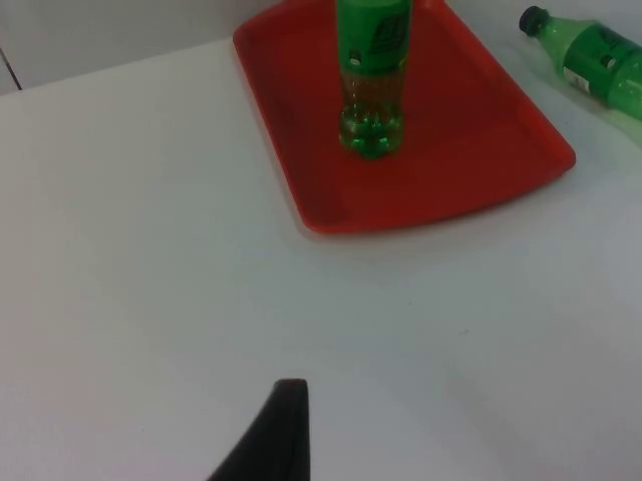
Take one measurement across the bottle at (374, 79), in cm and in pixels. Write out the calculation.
Actual size ≈ 5.3 cm
Edges: (341, 79), (403, 79)
Size in pixels = 403 - 341 = 62 px
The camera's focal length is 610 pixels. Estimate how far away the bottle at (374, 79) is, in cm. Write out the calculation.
Distance = focal length * actual size / size in pixels = 610 * 5.3 / 62 = 52.1 cm
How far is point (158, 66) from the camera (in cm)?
70.9
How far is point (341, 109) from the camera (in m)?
0.576
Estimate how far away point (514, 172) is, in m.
0.563
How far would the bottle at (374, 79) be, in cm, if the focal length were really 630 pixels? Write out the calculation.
Distance = focal length * actual size / size in pixels = 630 * 5.3 / 62 = 53.9 cm
